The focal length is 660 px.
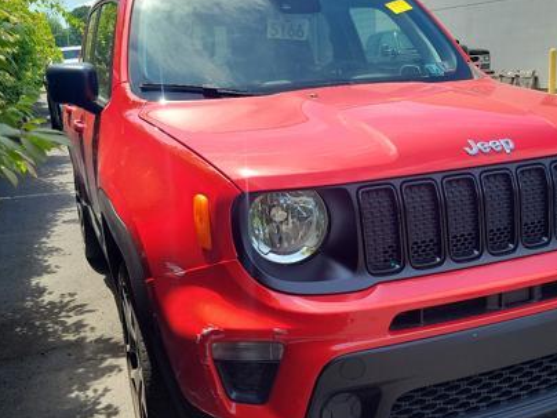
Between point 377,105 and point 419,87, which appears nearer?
point 377,105

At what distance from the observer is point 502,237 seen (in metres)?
2.05

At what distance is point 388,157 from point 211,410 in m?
0.91

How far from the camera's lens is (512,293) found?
1.99 metres

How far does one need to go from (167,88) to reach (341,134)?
106 centimetres

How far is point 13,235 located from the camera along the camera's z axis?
22.3 ft

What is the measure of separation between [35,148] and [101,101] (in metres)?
1.56

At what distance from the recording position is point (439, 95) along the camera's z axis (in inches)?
102

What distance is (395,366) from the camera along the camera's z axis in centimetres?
182

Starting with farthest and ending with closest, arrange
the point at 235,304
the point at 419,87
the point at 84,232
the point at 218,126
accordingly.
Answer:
the point at 84,232 → the point at 419,87 → the point at 218,126 → the point at 235,304

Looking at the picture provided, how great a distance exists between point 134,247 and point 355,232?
87 cm

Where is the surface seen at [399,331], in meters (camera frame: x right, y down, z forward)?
(0.34, 0.35, 1.84)

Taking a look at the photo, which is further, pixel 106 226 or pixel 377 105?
pixel 106 226

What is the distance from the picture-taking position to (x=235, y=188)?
71.7 inches

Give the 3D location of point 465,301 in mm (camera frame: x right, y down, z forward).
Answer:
(558, 276, 1927)

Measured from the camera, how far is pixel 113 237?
9.39 ft

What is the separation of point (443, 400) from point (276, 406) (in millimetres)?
546

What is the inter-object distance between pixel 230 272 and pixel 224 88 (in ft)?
3.91

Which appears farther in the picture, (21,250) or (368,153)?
(21,250)

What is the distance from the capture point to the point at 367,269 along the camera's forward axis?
189 cm

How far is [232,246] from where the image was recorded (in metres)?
1.85

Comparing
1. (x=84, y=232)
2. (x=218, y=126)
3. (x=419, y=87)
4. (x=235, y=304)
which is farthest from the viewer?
(x=84, y=232)

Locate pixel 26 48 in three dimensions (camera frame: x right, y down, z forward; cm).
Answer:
(-352, -224, 960)
